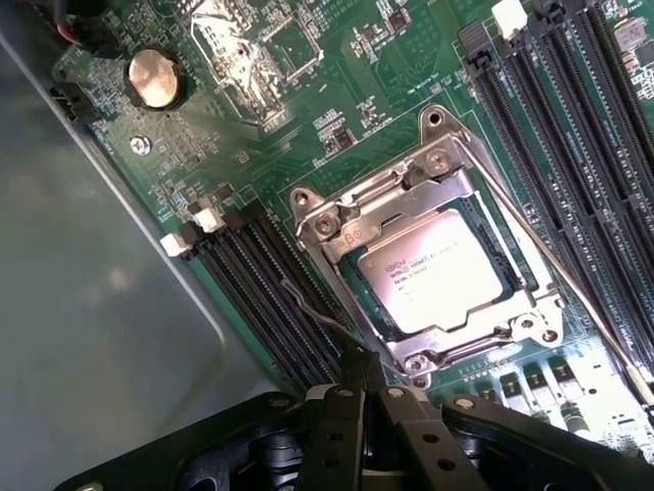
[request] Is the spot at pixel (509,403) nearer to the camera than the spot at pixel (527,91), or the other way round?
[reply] the spot at pixel (527,91)
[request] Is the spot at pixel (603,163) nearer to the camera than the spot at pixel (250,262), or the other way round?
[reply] the spot at pixel (603,163)
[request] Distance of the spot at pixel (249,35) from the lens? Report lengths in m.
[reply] 0.138 m
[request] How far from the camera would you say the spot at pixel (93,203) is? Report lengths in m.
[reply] 0.154 m
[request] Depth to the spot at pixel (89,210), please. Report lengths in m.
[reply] 0.151 m
